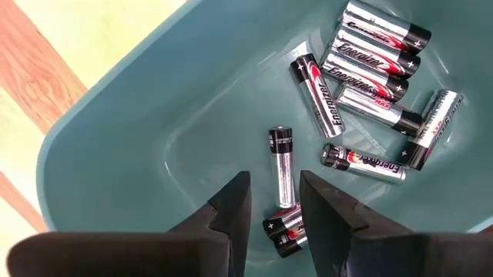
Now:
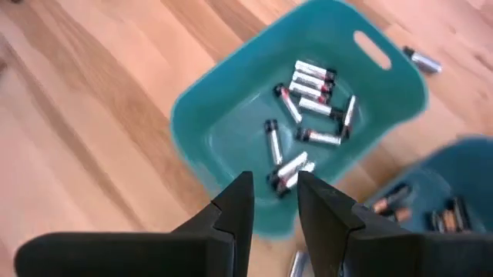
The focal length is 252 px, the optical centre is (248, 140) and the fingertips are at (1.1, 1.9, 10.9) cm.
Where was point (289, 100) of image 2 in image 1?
[320, 91]
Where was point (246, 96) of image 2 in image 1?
[239, 75]
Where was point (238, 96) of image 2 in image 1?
[221, 80]
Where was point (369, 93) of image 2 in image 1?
[482, 82]
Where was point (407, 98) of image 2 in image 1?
out of view
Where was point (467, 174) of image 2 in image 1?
out of view
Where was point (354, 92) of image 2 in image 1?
[452, 77]
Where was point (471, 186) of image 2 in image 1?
out of view
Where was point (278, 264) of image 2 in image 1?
out of view
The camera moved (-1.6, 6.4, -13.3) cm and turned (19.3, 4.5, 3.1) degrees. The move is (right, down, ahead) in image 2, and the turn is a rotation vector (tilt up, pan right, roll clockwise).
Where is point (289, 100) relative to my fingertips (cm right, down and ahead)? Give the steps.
Match in image 1: (320, 91)
Lens distortion: small
Without the rotation = (320, 91) rotated by (-19.3, -4.5, -3.1) degrees = (298, 174)
Disparity in y = 174 − 100 = 74 px
Pixels from centre = 174 − 140 = 34 px
Depth = (focal length × move down − pixels from centre × move ahead) / disparity = (252 × 6.4 − 34 × (-13.3)) / 74 = (1612.8 − (-452.2)) / 74 = 2065 / 74 = 27.9 cm
Right of the camera = (x − centre x) × depth / focal length = (289 − 248) × 27.9 / 252 = 4.5 cm
Down from the camera = (y − centre y) × depth / focal length = (100 − 140) × 27.9 / 252 = -4.4 cm
Offset = (right, down, depth) − fingertips = (4.5, -4.4, 27.9) − (1.1, 1.9, 10.9) = (3.4, -6.3, 17.0) cm
Between the fingers? no
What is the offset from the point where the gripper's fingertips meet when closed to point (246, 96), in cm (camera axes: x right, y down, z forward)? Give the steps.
Match in image 1: (239, 75)
Lens distortion: small
Without the rotation = (239, 75) rotated by (-19.3, -4.5, -3.1) degrees = (218, 162)
Disparity in y = 162 − 96 = 66 px
Pixels from centre = 162 − 140 = 22 px
Depth = (focal length × move down − pixels from centre × move ahead) / disparity = (252 × 6.4 − 22 × (-13.3)) / 66 = (1612.8 − (-292.6)) / 66 = 1905.4 / 66 = 28.9 cm
Right of the camera = (x − centre x) × depth / focal length = (246 − 248) × 28.9 / 252 = -0.2 cm
Down from the camera = (y − centre y) × depth / focal length = (96 − 140) × 28.9 / 252 = -5.0 cm
Offset = (right, down, depth) − fingertips = (-0.2, -5.0, 28.9) − (1.1, 1.9, 10.9) = (-1.3, -6.9, 18.0) cm
Between the fingers? no
